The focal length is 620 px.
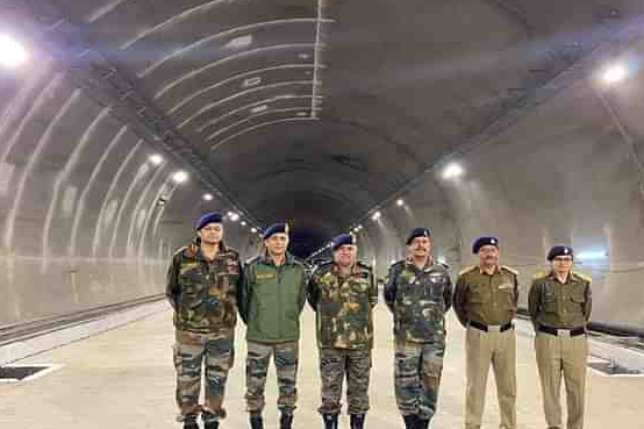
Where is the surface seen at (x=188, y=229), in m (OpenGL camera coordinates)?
(-4.96, -0.56, -23.34)

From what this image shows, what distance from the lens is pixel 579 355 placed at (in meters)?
4.87

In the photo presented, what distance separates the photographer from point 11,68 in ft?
27.5

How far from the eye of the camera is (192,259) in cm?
486

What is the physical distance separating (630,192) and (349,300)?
7848 millimetres

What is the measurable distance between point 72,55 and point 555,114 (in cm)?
786

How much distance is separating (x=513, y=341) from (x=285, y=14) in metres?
7.32

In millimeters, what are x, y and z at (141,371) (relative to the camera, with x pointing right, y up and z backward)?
(-2324, -2018, -8063)

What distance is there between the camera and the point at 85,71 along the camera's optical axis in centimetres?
926

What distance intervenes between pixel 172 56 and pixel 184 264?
21.8 feet

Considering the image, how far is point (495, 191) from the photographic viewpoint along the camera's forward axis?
15.6 m

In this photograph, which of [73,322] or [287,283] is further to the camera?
[73,322]

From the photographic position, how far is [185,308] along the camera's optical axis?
475cm

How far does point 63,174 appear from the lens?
1212cm

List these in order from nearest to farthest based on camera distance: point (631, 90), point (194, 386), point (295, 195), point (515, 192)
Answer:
point (194, 386) → point (631, 90) → point (515, 192) → point (295, 195)

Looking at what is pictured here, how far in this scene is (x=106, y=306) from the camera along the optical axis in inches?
615

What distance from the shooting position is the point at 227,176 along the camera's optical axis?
22462mm

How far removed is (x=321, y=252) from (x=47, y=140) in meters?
51.3

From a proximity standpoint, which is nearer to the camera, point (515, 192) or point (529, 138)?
point (529, 138)

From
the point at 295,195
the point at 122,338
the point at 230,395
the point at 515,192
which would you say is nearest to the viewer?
the point at 230,395

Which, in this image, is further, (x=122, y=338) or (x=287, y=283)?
(x=122, y=338)

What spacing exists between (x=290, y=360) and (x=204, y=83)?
28.7 ft

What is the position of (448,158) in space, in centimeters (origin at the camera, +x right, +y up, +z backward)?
(317, 140, -1564)
